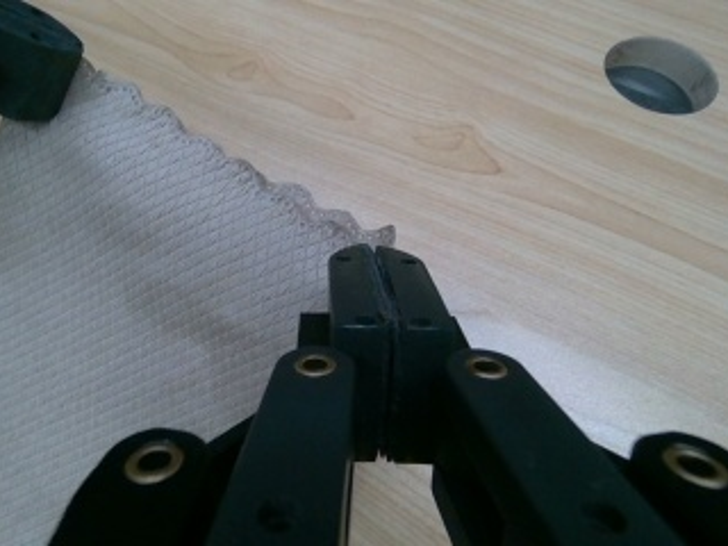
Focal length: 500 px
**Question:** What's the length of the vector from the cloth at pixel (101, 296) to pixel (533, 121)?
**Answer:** 18.7 centimetres

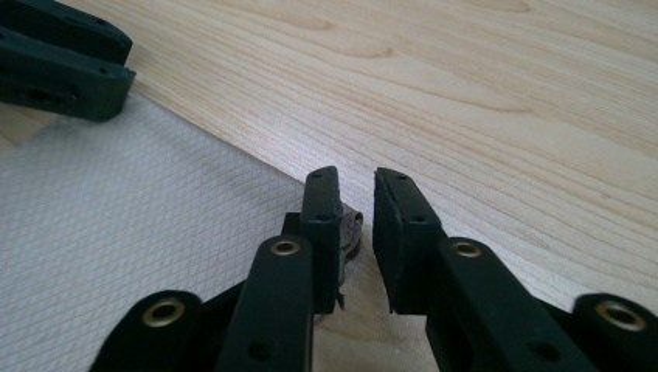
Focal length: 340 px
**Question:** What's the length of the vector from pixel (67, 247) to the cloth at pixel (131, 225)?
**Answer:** 1.9 centimetres

